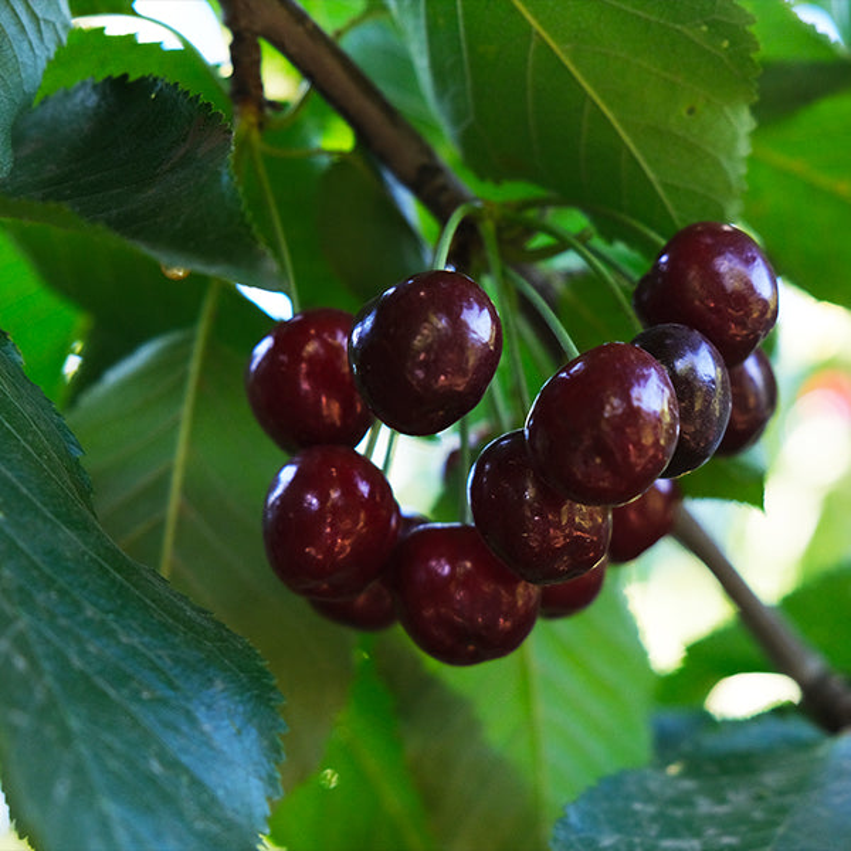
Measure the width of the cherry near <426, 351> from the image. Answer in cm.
about 2.4 centimeters
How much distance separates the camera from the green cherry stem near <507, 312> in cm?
about 27.3 centimeters
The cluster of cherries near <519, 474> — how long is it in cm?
about 8.7 centimeters
